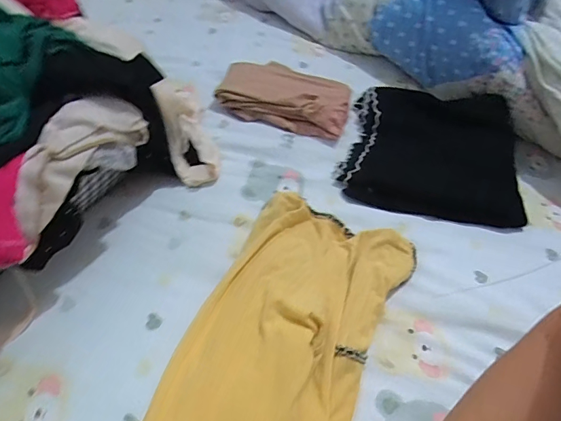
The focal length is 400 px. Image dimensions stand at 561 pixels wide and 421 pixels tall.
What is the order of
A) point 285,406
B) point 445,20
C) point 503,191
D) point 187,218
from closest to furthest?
1. point 285,406
2. point 187,218
3. point 503,191
4. point 445,20

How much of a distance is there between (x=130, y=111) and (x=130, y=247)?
0.18m

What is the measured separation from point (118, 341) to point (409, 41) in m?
0.75

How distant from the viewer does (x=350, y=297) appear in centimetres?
50.4

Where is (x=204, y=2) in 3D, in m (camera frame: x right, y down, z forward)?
(-0.197, -0.541, 1.030)

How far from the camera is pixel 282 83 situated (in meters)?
0.78

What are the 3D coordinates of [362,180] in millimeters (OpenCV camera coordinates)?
(136, -49, 659)

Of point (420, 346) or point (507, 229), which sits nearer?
point (420, 346)

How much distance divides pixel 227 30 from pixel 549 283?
0.82m

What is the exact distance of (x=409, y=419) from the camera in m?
0.43

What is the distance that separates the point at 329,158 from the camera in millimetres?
694

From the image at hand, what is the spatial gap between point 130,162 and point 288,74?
0.43 metres

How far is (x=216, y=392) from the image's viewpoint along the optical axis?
41.6 centimetres

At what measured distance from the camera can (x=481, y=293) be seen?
541 mm

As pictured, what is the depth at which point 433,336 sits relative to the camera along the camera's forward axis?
49.9 centimetres

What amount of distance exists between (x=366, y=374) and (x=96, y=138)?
401mm

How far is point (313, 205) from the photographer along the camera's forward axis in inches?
24.66

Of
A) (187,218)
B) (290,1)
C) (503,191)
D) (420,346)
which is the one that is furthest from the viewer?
(290,1)

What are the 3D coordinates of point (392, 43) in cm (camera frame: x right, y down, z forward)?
(23.5, -35.0, 82.7)

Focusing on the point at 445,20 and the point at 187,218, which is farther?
the point at 445,20

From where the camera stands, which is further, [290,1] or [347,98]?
[290,1]

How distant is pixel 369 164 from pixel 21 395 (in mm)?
569

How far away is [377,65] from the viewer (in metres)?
0.91
